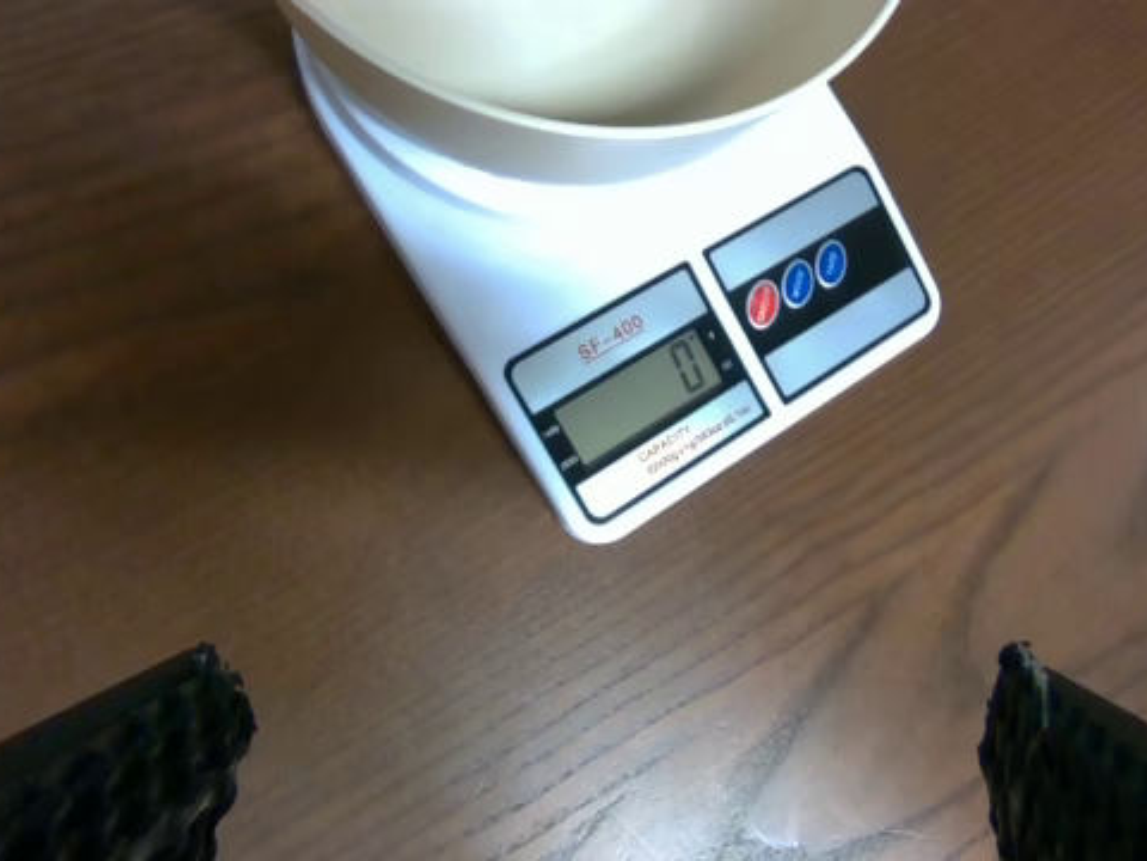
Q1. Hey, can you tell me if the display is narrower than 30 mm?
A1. yes

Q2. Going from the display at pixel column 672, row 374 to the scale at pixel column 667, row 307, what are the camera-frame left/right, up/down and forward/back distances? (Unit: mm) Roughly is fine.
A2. 1 mm to the left, then 20 mm up, then 0 mm forward

